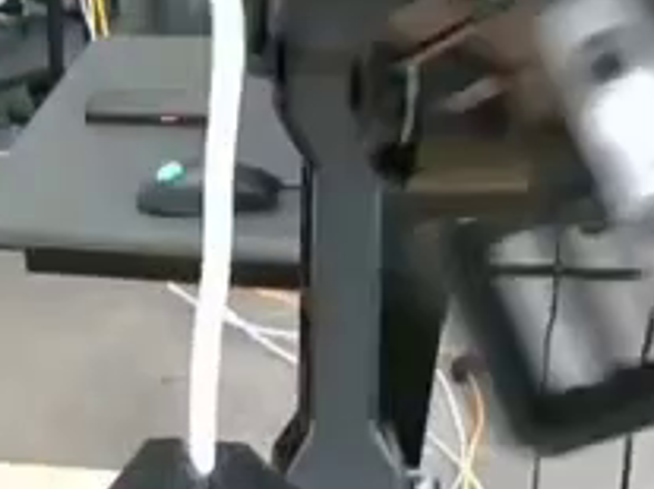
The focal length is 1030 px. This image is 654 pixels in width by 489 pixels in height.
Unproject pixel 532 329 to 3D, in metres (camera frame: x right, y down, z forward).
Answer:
(0.025, 0.011, 0.137)

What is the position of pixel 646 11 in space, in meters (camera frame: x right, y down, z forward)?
(0.036, -0.027, 0.130)

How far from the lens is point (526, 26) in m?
0.13

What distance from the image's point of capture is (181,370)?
7.513 feet

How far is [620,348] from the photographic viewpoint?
13.3 centimetres

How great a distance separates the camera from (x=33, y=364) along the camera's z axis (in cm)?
226.6

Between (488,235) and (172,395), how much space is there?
2.11m

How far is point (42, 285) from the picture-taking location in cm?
260.8

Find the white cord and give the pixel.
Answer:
[203, 421]

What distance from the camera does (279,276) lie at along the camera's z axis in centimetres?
86.4

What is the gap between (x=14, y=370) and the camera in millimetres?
2233

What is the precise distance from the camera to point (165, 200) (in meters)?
0.91
